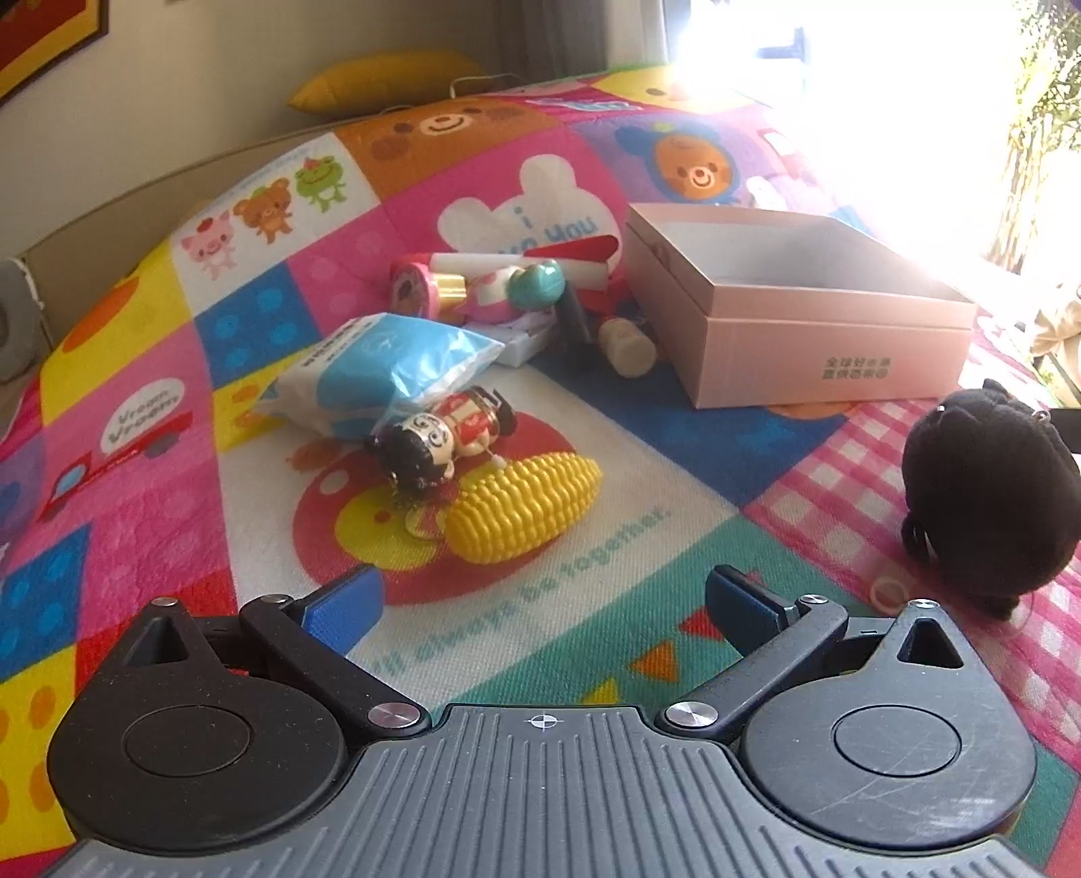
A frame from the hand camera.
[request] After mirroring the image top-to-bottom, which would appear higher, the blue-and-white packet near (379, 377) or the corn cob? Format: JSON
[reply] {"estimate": "the corn cob"}
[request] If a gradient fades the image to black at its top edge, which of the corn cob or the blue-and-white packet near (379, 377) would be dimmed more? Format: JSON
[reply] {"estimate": "the blue-and-white packet"}
